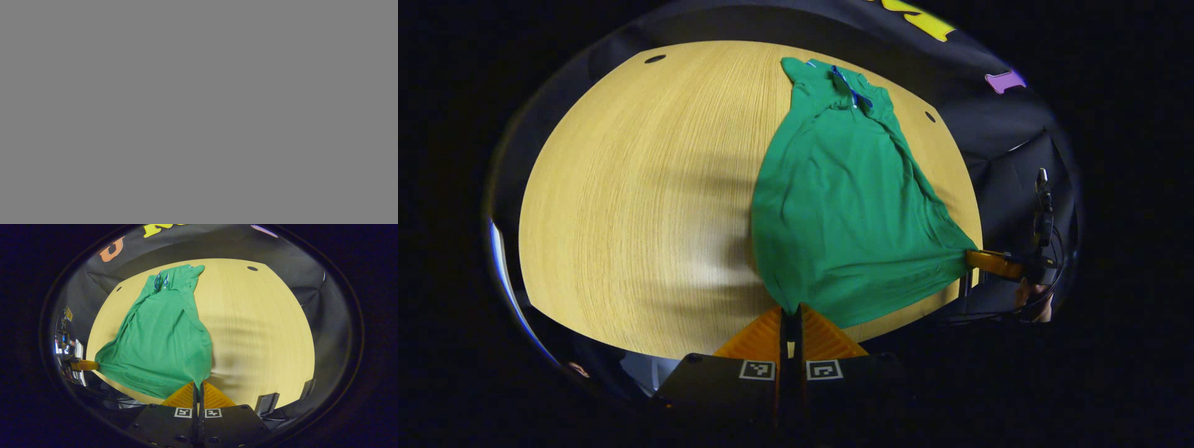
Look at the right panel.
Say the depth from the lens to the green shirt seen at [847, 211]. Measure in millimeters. 253 mm
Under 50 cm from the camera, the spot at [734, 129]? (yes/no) Yes
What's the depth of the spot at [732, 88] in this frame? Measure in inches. 9.5 in
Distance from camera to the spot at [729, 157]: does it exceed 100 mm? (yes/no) Yes
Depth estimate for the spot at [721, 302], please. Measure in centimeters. 18.9 cm
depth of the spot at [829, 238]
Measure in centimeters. 23.7 cm
